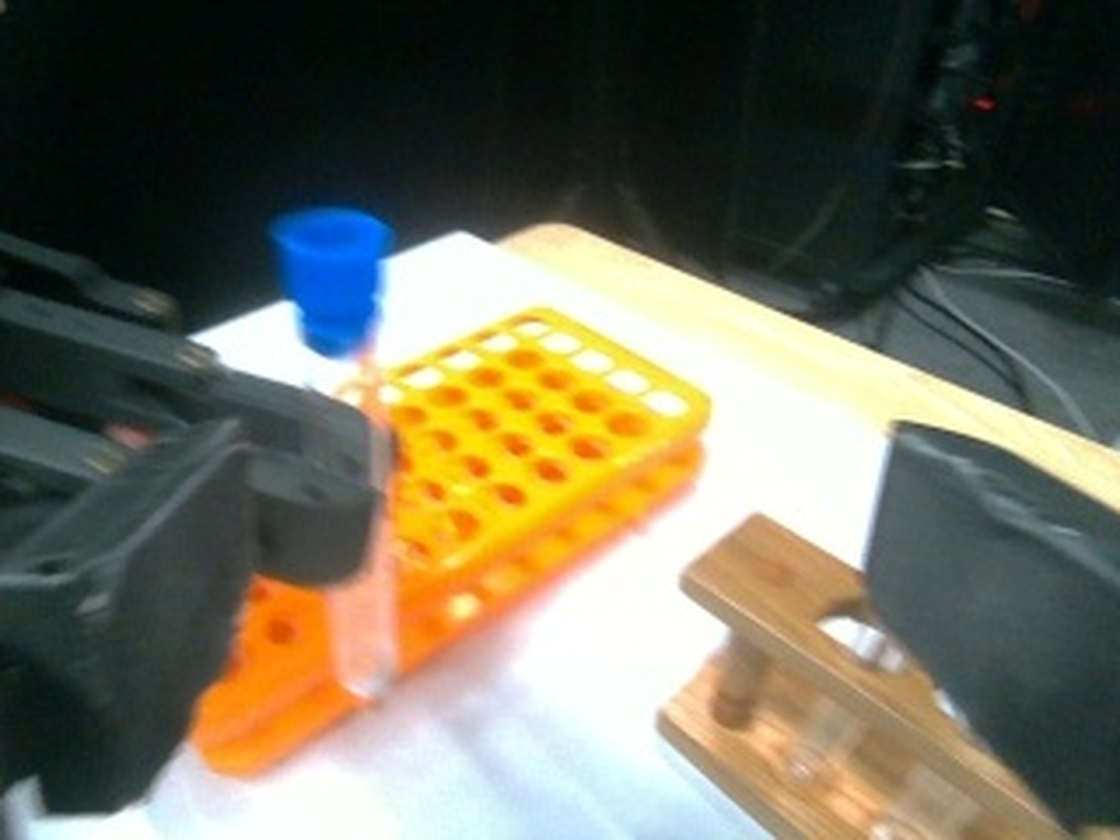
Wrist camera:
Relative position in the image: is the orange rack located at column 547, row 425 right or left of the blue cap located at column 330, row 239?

right

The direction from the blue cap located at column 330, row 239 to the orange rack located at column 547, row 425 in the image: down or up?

down

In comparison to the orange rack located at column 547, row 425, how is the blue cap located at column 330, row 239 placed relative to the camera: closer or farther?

closer

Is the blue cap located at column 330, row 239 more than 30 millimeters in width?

no

